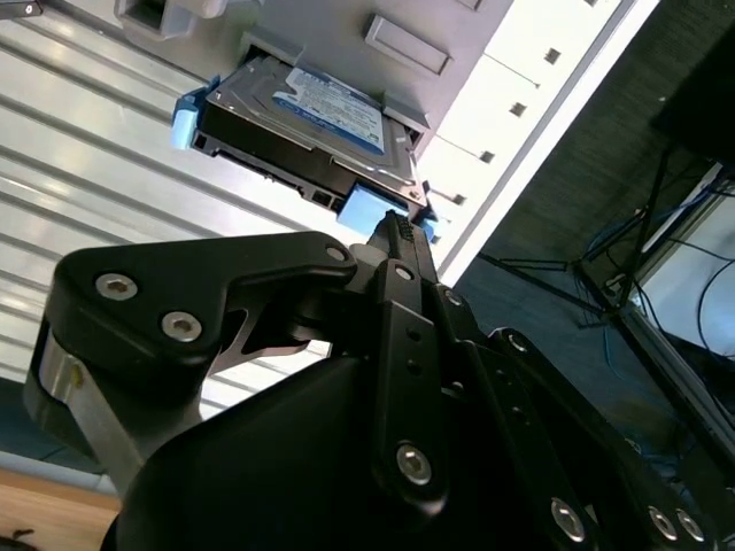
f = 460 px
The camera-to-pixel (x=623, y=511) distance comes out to 8.3 cm.
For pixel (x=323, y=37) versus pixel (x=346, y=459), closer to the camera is pixel (x=346, y=459).
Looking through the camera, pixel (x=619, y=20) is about 29.6 cm away.
